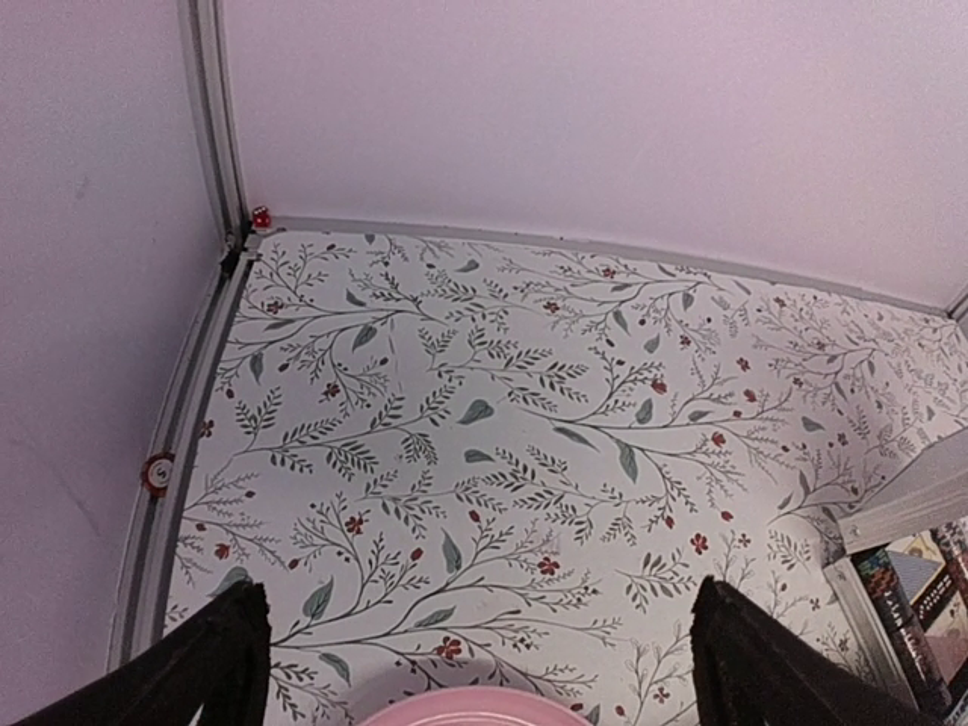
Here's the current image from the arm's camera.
For alignment with the pink plate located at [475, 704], what lateral step should the arm take? [cm] Number only. Positive means right.
-0.3
Given the gripper's current pointing direction, how far ahead of the fingertips is the pink plate? [cm] Number only.
8.3
In the wrist-mounted camera's picture, how far above or below the tool's aim does the pink plate appear? [cm] Number only. Use signs: + is up.
-21.0
